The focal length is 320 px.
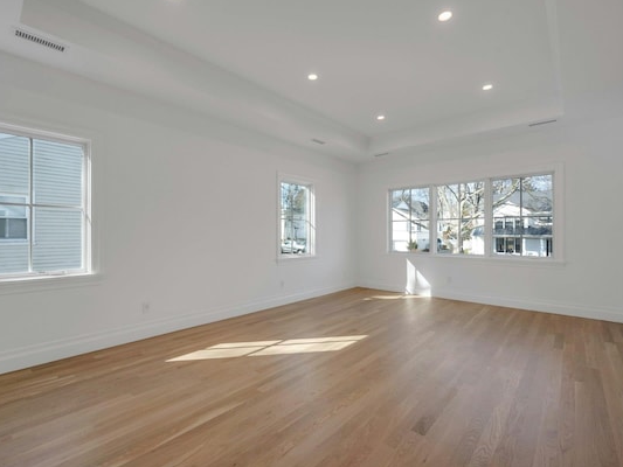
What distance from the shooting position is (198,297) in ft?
13.6

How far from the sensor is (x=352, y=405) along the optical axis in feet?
7.37

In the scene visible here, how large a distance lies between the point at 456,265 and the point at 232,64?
4.77 m

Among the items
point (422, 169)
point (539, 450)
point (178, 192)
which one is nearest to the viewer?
point (539, 450)

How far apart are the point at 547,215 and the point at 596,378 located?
2993 mm

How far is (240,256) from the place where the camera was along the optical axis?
15.4ft

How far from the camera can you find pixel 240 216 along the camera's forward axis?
471 cm

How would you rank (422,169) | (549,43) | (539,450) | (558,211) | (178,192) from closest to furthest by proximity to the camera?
(539,450) < (549,43) < (178,192) < (558,211) < (422,169)

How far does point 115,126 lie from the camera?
341cm

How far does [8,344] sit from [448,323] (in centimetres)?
467

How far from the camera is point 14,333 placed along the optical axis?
2772 mm

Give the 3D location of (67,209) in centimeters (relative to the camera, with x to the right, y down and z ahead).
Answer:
(-243, -24, 316)

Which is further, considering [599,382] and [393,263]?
[393,263]

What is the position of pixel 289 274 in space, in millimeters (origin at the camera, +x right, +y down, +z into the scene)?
(-391, 714, 5528)

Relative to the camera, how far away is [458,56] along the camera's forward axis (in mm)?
3405

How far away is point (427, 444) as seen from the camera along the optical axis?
184 cm

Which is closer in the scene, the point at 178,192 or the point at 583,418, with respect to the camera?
the point at 583,418

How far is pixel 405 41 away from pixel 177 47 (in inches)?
88.6

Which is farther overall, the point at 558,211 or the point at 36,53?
the point at 558,211

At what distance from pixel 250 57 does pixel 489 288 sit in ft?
16.3

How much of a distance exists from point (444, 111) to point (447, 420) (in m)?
4.32

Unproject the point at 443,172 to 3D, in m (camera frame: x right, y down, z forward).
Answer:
(2.40, -1.11, 5.96)

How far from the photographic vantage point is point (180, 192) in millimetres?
3977
